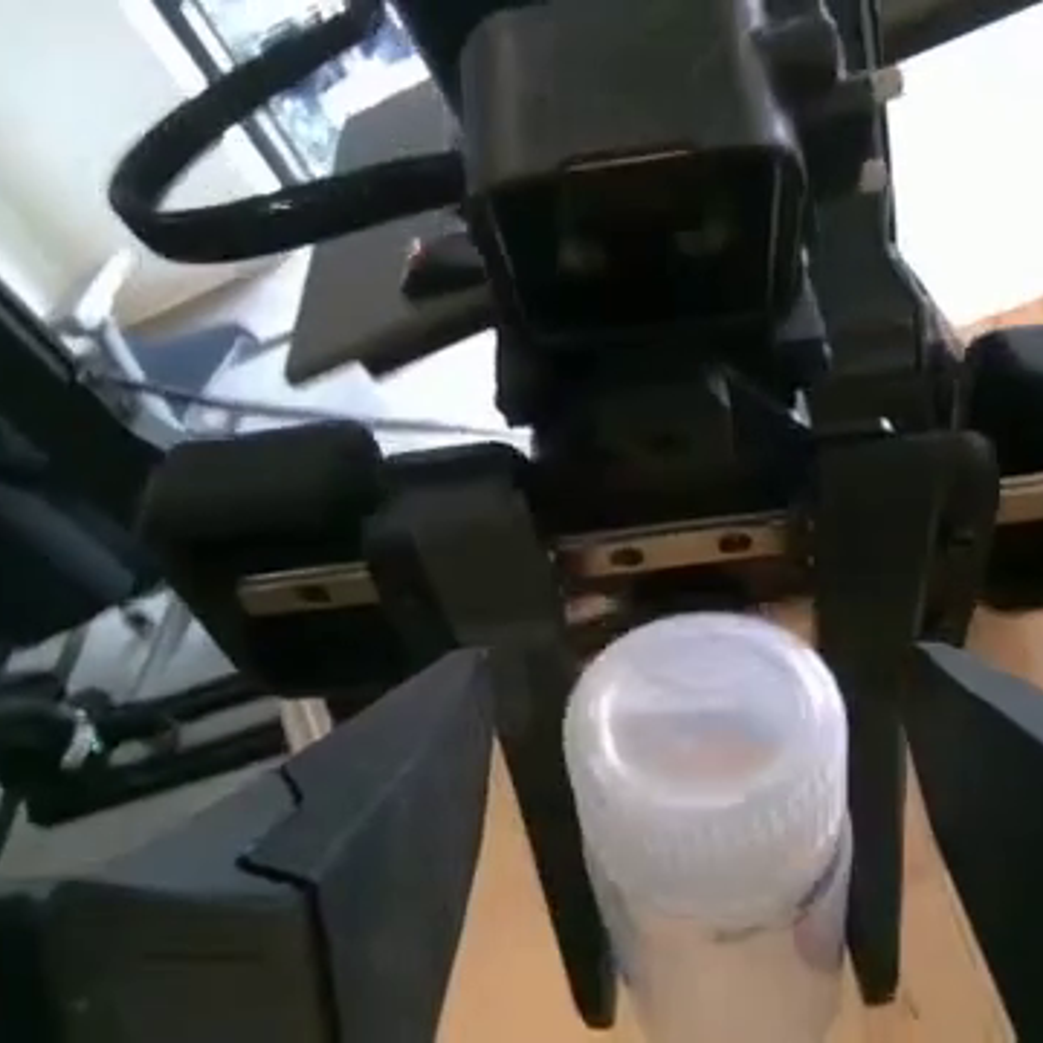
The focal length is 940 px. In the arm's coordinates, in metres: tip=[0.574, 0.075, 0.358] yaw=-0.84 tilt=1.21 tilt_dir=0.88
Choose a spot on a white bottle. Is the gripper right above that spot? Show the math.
White bottle: at (705, 711)
Where the gripper would land: (712, 681)
Offset right in the image: about 0.001 m
Offset up in the image: about -0.008 m
Image right, in the arm's axes = (cos(yaw), sin(yaw)) = (cos(-0.84), sin(-0.84)) = (0.667, -0.745)
Image up, in the arm's axes = (-sin(yaw), cos(yaw)) = (0.745, 0.667)
Move = offset right * image right + offset up * image up = 0.001 * (0.667, -0.745) + (-0.008) * (0.745, 0.667) = (-0.005, -0.006) m
Goal = tip + move = (0.574, 0.075) + (-0.005, -0.006) = (0.569, 0.069) m
Distance to move = sqrt((-0.005)^2 + (-0.006)^2) = 0.008 m
Lined up (within 0.02 m)? 0.008 < 0.02, so yes
